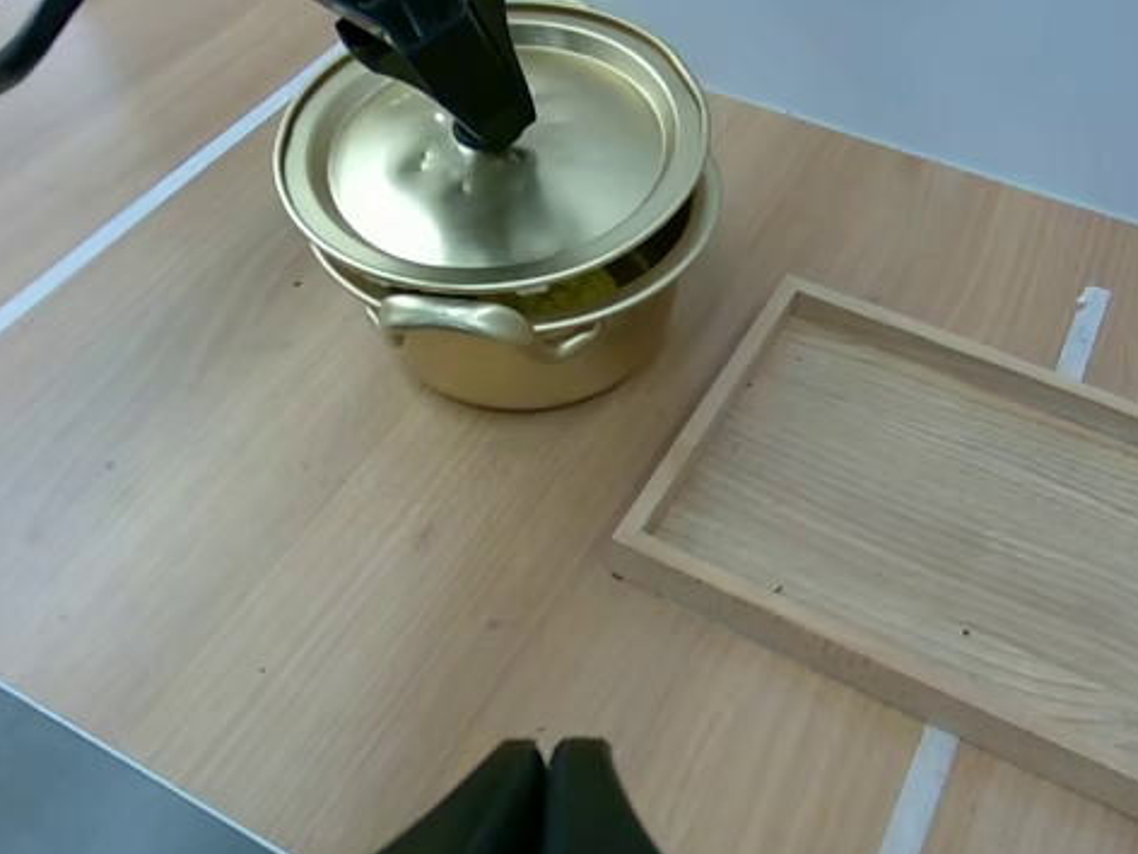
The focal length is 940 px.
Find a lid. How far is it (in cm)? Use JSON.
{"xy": [423, 211], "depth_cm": 34.4}
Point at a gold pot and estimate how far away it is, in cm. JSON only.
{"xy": [497, 363], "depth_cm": 36.1}
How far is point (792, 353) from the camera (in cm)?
41.2
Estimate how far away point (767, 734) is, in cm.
32.5
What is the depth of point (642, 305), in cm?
36.2
